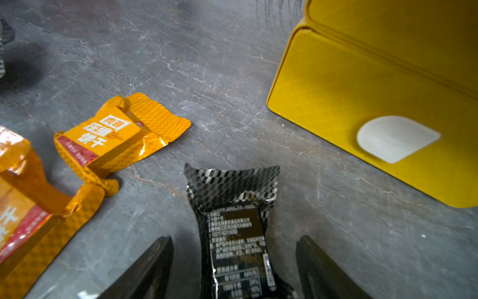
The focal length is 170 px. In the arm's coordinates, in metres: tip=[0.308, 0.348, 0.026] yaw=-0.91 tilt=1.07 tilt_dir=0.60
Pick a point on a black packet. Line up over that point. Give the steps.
Black packet: at (232, 220)
Spot straight below the gripper: (235, 244)
Error right in the picture ≈ -0.002 m
Error up in the picture ≈ 0.013 m
Picture right, in the arm's axes = (cos(yaw), sin(yaw)) = (cos(-0.91), sin(-0.91)) = (0.614, -0.790)
Picture up, in the arm's axes = (-sin(yaw), cos(yaw)) = (0.790, 0.614)
Move = error right × picture right + error up × picture up = -0.002 × (0.614, -0.790) + 0.013 × (0.790, 0.614) = (0.009, 0.010) m
New position = tip + move = (0.308, 0.348) + (0.009, 0.010) = (0.317, 0.358) m
Distance to move = √(0.009² + 0.010²) = 0.013 m
Lined up before moving (within 0.02 m)? 0.013 < 0.02, so yes
